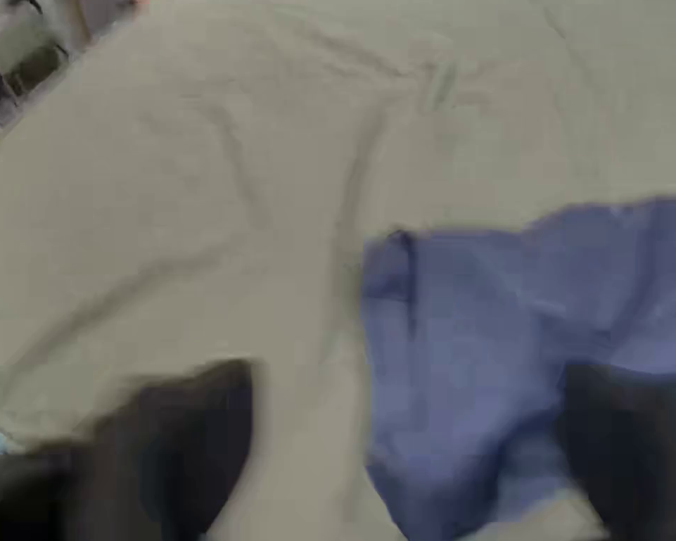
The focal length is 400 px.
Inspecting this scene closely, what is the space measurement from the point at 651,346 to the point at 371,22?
48.5cm

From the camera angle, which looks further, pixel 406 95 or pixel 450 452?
pixel 406 95

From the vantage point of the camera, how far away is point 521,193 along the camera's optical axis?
246 mm

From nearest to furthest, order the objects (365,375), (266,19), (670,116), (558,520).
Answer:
(558,520), (365,375), (670,116), (266,19)

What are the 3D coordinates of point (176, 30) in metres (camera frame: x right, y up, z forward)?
(-0.322, 0.424, 0.623)

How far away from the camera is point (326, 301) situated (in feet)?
0.78

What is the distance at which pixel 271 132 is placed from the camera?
0.35 m

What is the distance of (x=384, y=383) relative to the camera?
199mm

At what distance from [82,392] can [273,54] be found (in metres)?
0.42

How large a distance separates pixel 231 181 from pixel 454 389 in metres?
0.23

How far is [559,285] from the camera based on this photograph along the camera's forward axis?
0.650 feet

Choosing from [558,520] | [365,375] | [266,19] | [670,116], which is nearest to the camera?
[558,520]

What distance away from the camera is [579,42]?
1.122ft

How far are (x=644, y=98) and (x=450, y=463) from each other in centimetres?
35.4

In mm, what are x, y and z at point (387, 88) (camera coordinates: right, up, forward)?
(44, 172, 349)

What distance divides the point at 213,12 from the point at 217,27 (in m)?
0.12

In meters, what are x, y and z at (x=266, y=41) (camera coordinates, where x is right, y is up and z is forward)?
(-0.108, 0.304, 0.481)

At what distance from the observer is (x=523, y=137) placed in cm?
27.5

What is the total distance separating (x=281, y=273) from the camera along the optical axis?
257 millimetres

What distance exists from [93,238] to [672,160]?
490 millimetres

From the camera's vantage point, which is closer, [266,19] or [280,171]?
[280,171]

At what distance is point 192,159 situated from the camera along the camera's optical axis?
0.35 meters

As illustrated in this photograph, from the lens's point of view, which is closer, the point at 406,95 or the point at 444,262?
the point at 444,262
